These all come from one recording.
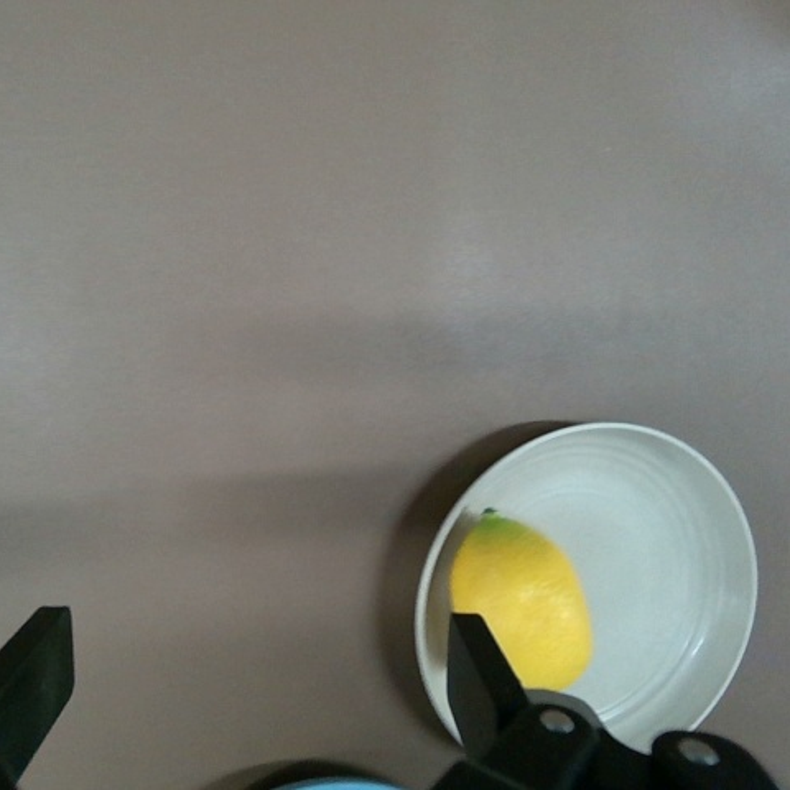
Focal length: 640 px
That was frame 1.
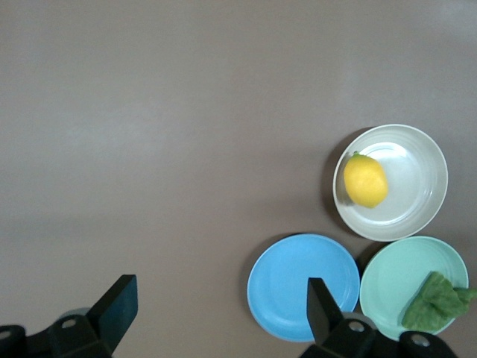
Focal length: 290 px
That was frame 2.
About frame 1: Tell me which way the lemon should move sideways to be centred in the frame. left
